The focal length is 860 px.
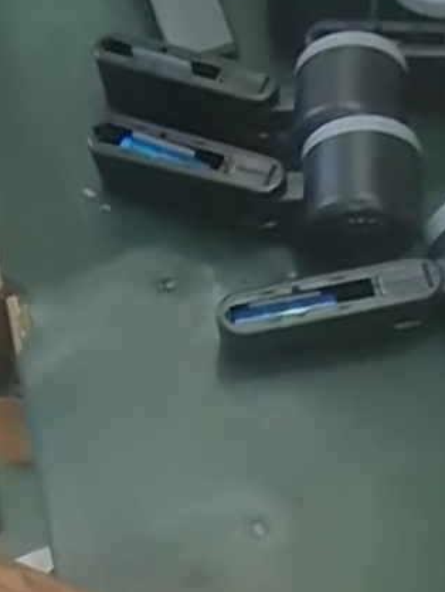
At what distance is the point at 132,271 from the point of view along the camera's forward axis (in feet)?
1.475

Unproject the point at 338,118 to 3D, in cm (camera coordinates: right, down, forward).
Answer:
(5.6, -8.6, 42.6)

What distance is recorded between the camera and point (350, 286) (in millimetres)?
395

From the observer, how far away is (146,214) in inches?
18.14

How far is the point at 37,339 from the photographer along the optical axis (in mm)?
420

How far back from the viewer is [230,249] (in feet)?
1.463

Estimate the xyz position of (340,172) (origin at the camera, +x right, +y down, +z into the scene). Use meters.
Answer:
(0.055, -0.058, 0.412)

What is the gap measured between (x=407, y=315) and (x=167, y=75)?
17.9 cm

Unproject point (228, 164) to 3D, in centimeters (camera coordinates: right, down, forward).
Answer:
(0.3, -6.3, 42.0)

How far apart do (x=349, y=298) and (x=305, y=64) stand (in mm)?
134

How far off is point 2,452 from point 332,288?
853 millimetres

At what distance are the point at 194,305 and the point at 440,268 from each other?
121mm

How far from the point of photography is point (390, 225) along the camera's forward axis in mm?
416

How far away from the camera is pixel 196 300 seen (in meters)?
0.441

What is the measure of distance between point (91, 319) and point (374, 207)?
14.7 cm

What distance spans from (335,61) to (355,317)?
0.434 ft

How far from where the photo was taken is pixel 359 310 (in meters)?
0.394

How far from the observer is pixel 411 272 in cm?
39.4
